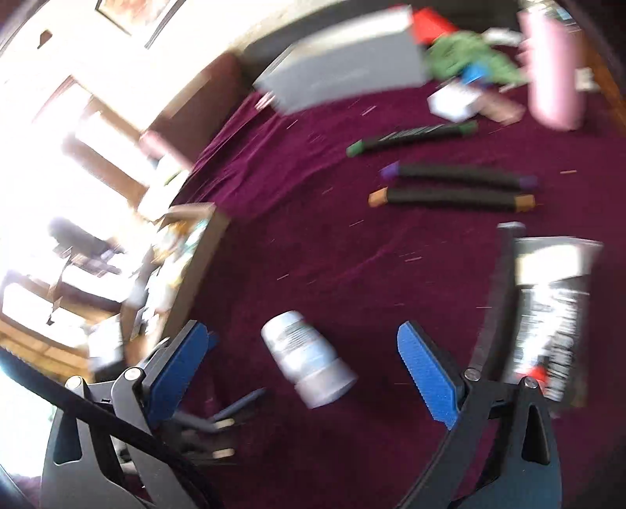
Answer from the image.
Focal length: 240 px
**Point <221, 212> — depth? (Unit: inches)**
I'd estimate 13 in.

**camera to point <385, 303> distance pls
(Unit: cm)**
Depth: 18 cm.

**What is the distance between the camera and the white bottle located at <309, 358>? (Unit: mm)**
I'd estimate 157 mm.

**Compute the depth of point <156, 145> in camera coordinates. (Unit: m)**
It's 1.12 m away.

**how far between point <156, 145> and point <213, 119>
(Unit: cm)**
Estimated: 40 cm.

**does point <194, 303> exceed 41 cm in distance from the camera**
no

